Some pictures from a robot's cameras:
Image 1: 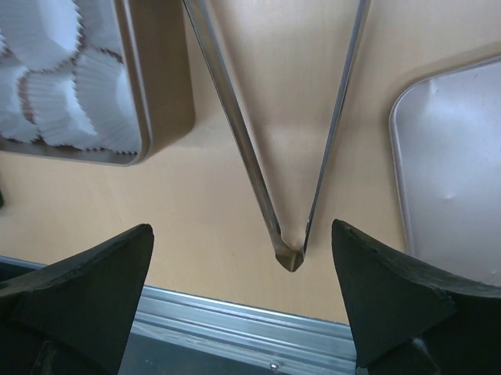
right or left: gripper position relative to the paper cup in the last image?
right
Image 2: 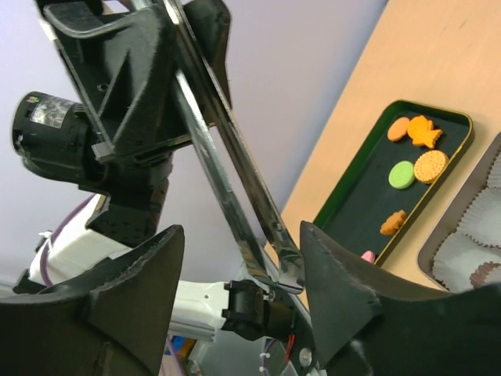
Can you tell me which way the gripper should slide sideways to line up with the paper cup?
right
